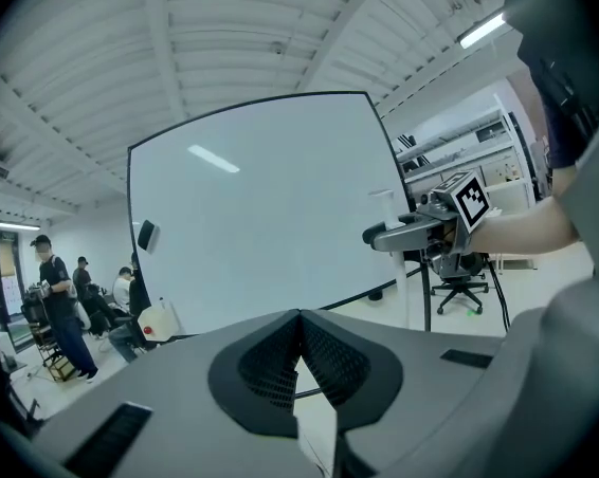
* **measured depth of pixel [357, 223]:** 22.7 in
* **pixel [230, 182] to pixel [431, 125] dist:** 240.9 in
* **depth to pixel [346, 206]:** 22.5 in
* **sensor-to-pixel [230, 182] distance:** 20.4 in
* **range pixel [309, 275] to pixel [346, 206]:** 11.3 in
* **estimated depth of pixel [329, 188]:** 22.1 in
* **3D distance between pixel [218, 317] and pixel [357, 223]:** 24.7 in
* **camera range to pixel [431, 125]:** 132.7 in
